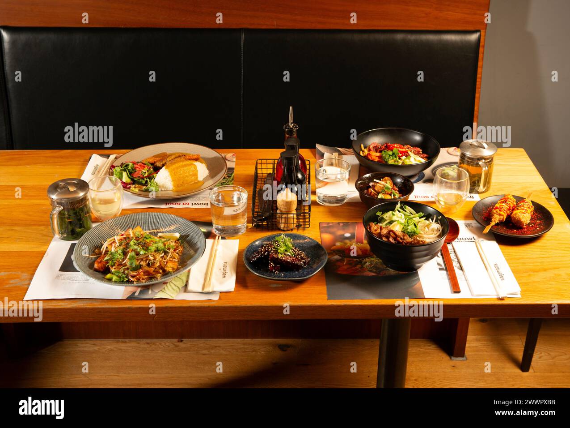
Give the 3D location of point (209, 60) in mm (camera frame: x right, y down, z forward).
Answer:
(-313, -636, 2306)

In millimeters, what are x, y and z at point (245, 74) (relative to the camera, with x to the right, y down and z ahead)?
(-164, -584, 2327)

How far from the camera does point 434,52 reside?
2.31 m

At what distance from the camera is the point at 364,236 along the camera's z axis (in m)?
1.50

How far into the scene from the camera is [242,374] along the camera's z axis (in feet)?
7.05

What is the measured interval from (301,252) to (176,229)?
347 millimetres

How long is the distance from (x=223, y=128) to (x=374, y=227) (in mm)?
1204

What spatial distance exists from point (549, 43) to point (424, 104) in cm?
98

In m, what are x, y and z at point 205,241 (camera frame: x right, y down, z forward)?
(-0.20, 0.07, 1.41)

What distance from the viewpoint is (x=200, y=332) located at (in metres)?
2.30

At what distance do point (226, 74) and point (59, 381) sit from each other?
54.2 inches

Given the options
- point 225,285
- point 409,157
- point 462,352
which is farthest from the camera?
point 462,352

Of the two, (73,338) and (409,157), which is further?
(73,338)

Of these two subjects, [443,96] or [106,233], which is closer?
[106,233]

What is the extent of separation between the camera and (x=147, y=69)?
2309mm

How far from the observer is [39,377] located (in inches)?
83.6

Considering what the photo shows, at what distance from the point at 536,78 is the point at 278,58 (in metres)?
1.49

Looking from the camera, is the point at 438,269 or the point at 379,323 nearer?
the point at 438,269

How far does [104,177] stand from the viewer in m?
1.64

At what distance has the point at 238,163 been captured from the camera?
74.5 inches

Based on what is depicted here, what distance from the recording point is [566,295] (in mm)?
1259

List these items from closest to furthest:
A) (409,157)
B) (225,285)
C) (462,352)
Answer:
(225,285) < (409,157) < (462,352)

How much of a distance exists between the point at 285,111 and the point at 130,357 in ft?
3.92
